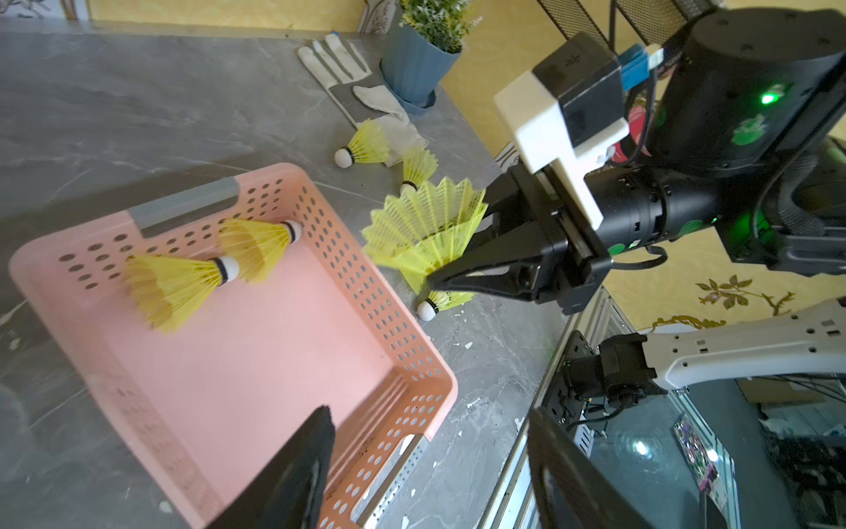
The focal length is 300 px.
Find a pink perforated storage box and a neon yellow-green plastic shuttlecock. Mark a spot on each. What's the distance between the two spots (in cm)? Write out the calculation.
Pink perforated storage box: pixel (207, 393), depth ≈ 26.7 cm
Neon yellow-green plastic shuttlecock: pixel (172, 283), depth ≈ 24.3 cm
Gap across the image ≈ 9.6 cm
Depth gap = 26.7 − 24.3 = 2.4 cm
Straight-line distance = √(gap across the image² + depth gap²) = √(9.6² + 2.4²) = 9.9 cm
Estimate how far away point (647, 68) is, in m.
0.122
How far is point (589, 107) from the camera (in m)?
0.119
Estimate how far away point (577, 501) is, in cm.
6.5
